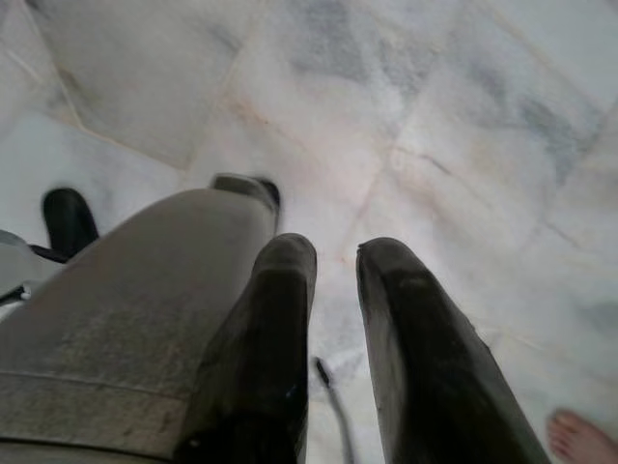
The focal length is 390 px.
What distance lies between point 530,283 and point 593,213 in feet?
0.505

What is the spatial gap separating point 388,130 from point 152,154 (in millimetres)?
369

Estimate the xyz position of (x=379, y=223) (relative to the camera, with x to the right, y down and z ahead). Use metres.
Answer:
(0.118, -0.004, 0.629)

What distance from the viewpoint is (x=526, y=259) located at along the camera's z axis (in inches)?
25.58

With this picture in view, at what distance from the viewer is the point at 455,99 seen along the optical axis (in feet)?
1.975

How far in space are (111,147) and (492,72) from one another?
599 millimetres

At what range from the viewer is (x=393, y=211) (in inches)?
24.69

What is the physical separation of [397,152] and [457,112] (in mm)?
111

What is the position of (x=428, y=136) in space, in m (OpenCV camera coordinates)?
(0.191, -0.140, 0.610)

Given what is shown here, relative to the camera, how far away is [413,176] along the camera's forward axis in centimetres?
61.9

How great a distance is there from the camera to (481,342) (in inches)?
2.87

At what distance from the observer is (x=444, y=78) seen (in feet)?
1.957

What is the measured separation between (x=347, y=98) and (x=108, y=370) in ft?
1.873

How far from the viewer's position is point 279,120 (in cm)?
60.0

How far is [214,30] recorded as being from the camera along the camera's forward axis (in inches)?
22.81

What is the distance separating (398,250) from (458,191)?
581 millimetres

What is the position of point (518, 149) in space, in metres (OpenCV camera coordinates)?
(0.338, -0.122, 0.619)

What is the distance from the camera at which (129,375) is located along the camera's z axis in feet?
0.274
